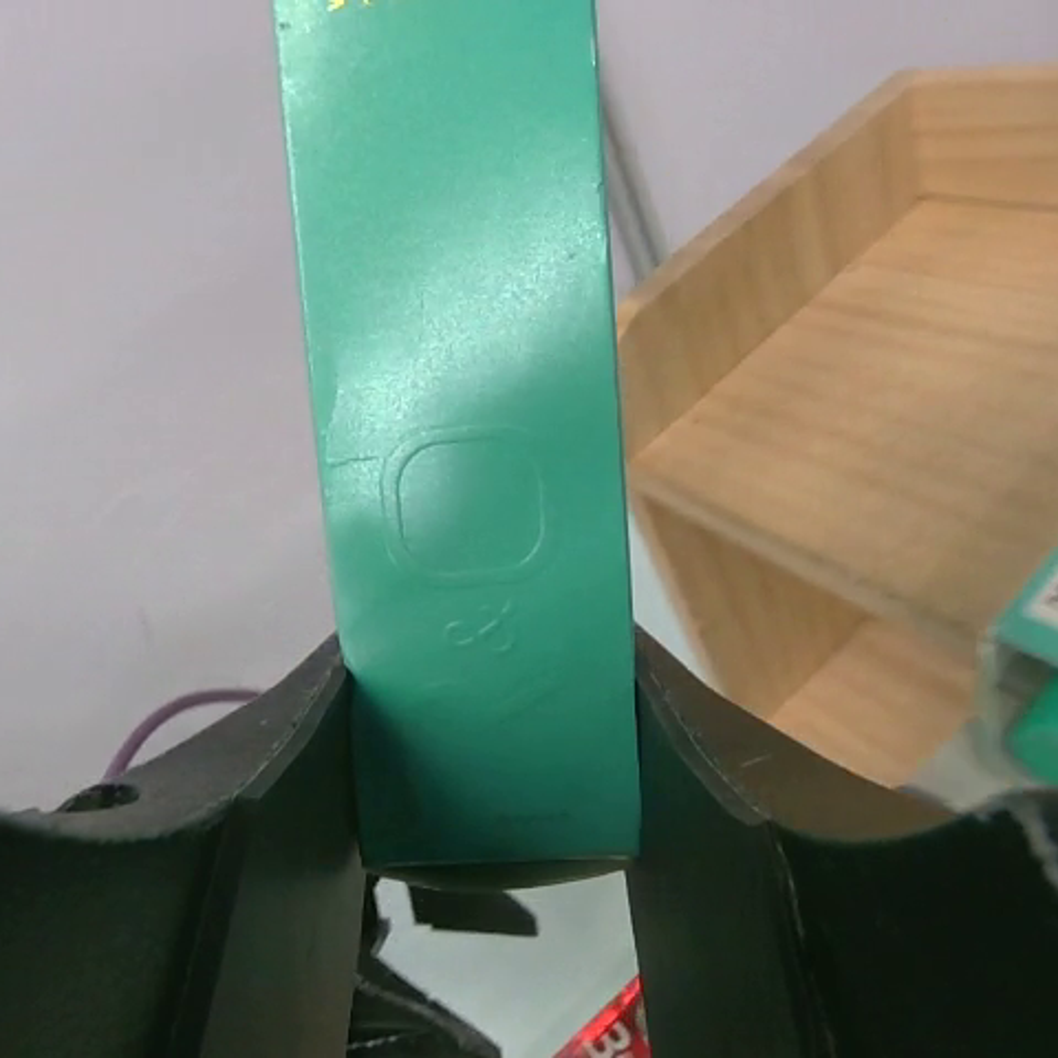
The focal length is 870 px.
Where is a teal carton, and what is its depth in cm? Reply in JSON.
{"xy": [472, 439], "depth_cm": 10.7}
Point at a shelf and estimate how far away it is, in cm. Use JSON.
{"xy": [893, 419], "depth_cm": 29.5}
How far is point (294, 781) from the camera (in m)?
0.083
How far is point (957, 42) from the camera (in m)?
0.506
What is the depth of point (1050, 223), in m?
0.328
